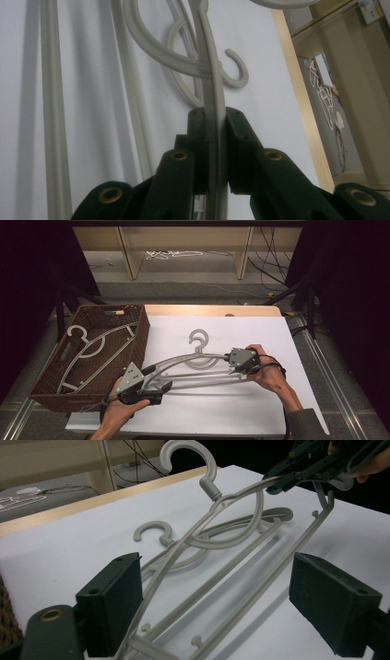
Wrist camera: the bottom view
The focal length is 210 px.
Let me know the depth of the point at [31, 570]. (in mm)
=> 292 mm
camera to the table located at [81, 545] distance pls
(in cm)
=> 33.8 cm
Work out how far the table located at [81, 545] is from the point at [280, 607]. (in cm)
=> 30.7 cm
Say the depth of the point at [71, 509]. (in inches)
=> 18.5 in
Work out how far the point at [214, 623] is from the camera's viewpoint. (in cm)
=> 23.6 cm
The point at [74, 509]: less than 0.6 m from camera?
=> yes
